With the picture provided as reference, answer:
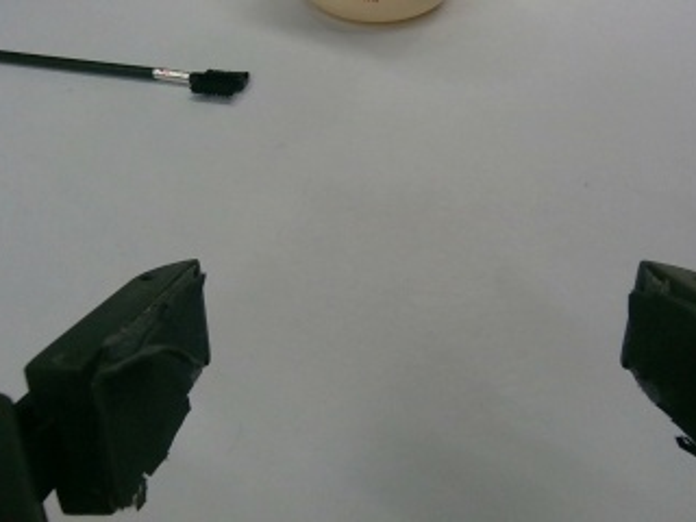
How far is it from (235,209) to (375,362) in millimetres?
93

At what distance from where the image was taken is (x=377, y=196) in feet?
0.699

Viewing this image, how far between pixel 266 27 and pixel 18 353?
216mm

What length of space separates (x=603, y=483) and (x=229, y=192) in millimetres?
185

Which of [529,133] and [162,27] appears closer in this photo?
[529,133]

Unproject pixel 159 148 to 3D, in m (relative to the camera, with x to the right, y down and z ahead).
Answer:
(-0.091, -0.054, 0.233)

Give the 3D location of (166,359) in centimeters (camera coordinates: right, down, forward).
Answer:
(-2.9, 1.6, 7.7)

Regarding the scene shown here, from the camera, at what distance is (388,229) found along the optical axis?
0.203m

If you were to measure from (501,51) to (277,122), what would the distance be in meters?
0.136

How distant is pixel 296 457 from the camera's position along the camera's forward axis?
0.518 ft

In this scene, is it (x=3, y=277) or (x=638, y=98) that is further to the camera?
(x=638, y=98)

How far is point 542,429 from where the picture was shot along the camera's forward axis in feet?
0.522

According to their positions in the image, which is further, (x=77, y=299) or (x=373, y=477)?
(x=77, y=299)

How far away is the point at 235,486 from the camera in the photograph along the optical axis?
6.05 inches

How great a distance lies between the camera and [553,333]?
17.6 centimetres

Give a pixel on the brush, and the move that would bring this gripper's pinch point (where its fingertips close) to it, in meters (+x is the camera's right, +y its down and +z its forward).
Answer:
[107, 72], offset (-0.145, -0.110, 0.152)

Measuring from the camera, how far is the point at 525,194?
0.690ft

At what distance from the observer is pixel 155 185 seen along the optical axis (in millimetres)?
221
